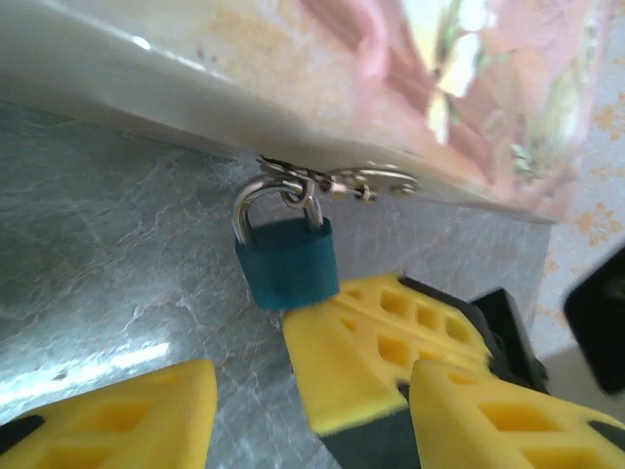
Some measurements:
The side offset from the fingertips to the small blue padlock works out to 0.7cm to the left.
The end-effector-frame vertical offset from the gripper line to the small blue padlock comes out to 2.3cm up.
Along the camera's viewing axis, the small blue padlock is 10.0cm out.
